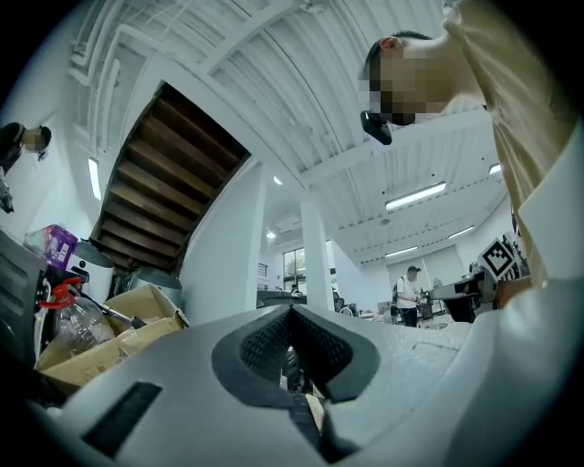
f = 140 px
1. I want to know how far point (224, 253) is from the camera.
It's about 120.4 cm away.
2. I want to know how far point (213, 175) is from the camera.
It's about 149.4 cm away.
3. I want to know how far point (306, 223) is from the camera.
It's about 194.7 cm away.
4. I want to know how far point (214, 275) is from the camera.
It's about 115.2 cm away.
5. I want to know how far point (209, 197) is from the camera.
It's about 159.4 cm away.
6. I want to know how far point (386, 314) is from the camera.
It's about 451.6 cm away.
